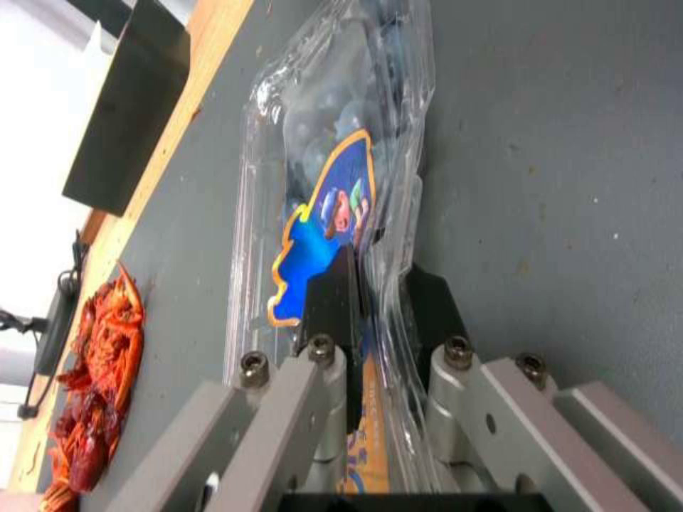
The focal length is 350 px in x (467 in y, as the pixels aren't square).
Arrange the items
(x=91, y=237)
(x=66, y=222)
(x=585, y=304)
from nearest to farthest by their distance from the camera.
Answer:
(x=585, y=304), (x=91, y=237), (x=66, y=222)

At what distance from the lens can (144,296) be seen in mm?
330

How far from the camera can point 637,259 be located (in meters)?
0.083

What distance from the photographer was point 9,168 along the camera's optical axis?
63.8cm

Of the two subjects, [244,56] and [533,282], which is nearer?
[533,282]

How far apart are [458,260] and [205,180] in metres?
0.235

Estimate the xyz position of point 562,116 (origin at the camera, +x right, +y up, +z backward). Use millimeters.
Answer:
(66, 33, -103)

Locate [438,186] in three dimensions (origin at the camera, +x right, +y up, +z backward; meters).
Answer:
(0.036, 0.020, -0.127)

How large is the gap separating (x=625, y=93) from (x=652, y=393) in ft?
0.195

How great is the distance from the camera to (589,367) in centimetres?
8.5

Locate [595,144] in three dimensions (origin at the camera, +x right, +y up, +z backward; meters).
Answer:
(0.071, 0.024, -0.095)

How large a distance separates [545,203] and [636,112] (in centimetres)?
2.7

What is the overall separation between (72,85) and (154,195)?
1.266ft

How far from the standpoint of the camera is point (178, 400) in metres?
0.232

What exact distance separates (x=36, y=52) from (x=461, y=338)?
789mm

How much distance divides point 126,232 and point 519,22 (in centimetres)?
47.8

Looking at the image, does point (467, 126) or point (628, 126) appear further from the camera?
point (467, 126)

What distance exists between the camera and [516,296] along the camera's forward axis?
3.96 inches

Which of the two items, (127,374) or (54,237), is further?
(54,237)

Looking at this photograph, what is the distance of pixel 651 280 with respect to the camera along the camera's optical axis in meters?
0.081

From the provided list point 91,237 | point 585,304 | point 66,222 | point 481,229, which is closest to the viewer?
point 585,304

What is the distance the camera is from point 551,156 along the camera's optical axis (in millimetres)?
102

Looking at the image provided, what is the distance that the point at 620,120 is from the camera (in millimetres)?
92
